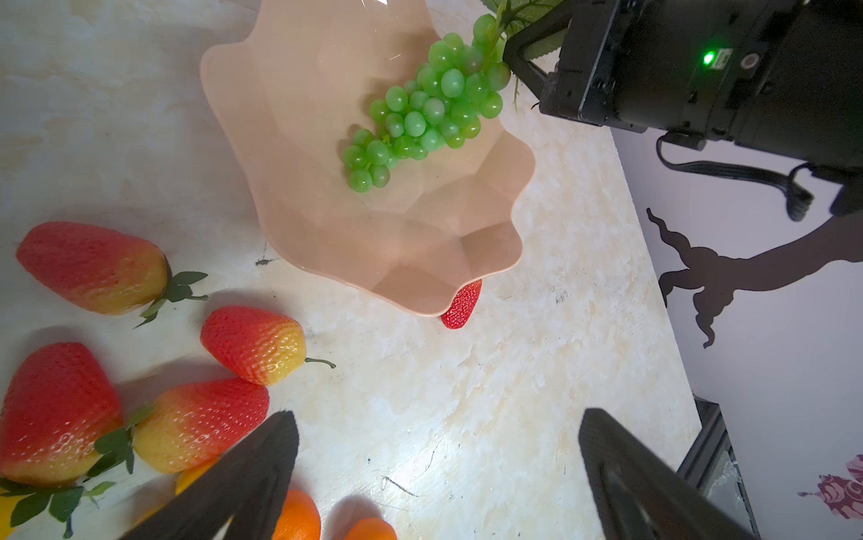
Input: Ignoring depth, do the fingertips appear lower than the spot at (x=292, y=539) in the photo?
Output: No.
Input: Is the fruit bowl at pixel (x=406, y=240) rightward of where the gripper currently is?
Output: no
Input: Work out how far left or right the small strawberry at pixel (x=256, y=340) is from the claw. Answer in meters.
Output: The lateral move that lines the hand up with the small strawberry at pixel (x=256, y=340) is 0.106 m left.
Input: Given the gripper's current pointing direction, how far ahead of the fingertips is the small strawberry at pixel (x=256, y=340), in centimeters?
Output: Projected onto the approach axis, the distance from the fingertips to the small strawberry at pixel (x=256, y=340) comes to 7.7 cm.
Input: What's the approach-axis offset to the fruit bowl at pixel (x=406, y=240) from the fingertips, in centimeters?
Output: The fingertips would draw level with the fruit bowl at pixel (x=406, y=240) after a forward move of 17.7 cm.
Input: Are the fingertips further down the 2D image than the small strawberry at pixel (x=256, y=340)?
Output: Yes.
